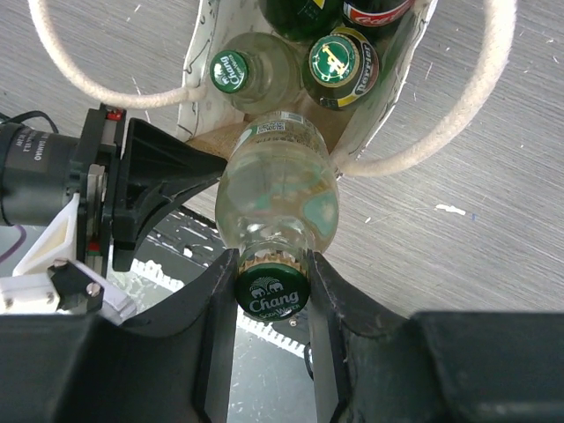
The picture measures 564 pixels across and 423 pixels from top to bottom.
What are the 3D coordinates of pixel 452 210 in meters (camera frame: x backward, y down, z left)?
(-0.389, -0.006, -0.198)

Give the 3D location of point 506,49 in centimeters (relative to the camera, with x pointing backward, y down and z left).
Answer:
(-12.4, -6.0, -8.3)

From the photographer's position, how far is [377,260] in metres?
0.429

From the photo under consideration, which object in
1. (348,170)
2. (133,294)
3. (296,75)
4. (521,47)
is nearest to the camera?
(348,170)

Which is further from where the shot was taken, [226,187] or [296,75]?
[296,75]

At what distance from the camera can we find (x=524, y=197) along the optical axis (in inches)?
14.46

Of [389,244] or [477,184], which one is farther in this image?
[389,244]

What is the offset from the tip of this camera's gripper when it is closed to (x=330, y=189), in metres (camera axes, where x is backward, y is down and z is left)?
(-0.024, -0.031, -0.029)

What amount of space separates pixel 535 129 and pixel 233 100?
0.305 metres

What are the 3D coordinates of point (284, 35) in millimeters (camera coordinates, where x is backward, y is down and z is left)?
(-276, -144, -6)

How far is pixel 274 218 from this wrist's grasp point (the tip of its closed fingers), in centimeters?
1.7

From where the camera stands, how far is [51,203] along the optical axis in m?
0.189

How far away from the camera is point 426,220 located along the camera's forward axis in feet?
1.310

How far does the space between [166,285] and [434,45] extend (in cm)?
45.6

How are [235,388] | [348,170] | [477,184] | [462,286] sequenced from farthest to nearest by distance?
1. [462,286]
2. [477,184]
3. [348,170]
4. [235,388]

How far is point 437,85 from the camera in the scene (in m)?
0.349

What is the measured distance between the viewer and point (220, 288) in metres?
0.099

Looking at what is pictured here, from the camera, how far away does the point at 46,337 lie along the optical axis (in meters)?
0.033

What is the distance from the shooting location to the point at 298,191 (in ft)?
0.520

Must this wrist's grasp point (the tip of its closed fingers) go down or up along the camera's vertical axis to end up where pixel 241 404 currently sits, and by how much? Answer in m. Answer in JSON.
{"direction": "down", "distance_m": 0.022}

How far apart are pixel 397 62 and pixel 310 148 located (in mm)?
130

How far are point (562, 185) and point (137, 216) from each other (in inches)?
16.11

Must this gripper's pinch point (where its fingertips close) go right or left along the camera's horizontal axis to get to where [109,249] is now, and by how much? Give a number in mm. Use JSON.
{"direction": "left", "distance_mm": 99}

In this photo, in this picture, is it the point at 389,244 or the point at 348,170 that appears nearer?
the point at 348,170

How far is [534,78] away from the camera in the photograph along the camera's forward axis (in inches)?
12.96

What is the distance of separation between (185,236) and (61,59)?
11.72 inches

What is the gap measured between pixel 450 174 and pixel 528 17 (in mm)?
155
